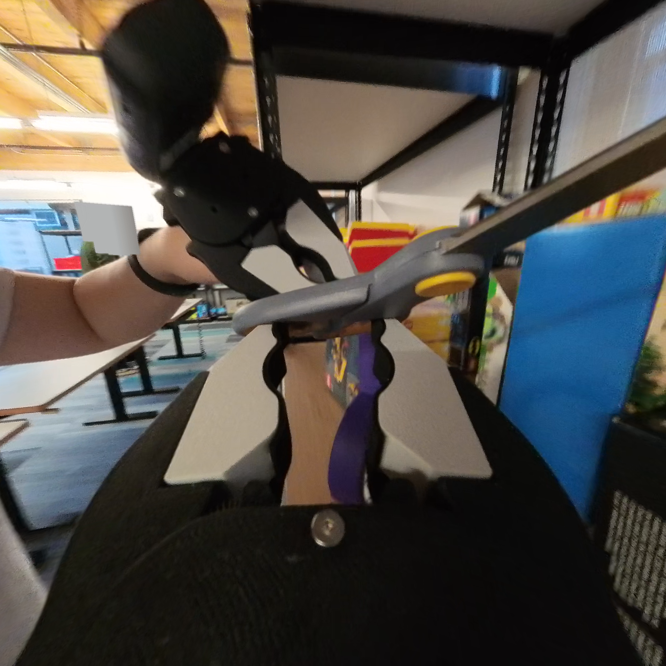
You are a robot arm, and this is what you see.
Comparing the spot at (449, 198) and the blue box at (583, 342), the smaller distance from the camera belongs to the blue box at (583, 342).
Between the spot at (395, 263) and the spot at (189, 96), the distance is 10 centimeters.
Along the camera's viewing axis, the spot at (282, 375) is 11 centimeters out.
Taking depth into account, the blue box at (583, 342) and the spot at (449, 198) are 100 centimeters apart.
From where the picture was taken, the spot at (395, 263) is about 9 centimeters away.
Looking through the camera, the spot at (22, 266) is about 476 centimeters away.
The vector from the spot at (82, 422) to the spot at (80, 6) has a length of 350 centimeters.
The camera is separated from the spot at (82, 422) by 241 centimeters.
